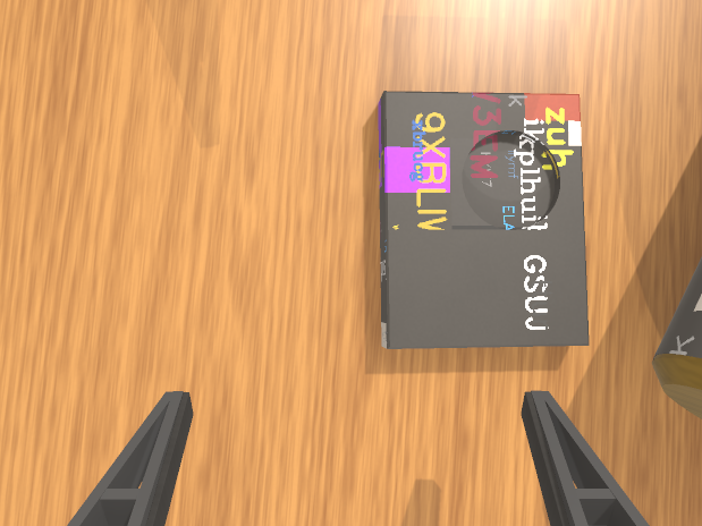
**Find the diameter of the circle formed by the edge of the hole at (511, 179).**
1.0 in

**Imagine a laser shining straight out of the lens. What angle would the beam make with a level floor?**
84 deg

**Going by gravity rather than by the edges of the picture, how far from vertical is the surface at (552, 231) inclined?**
90 deg

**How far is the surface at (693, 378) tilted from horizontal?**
87 deg

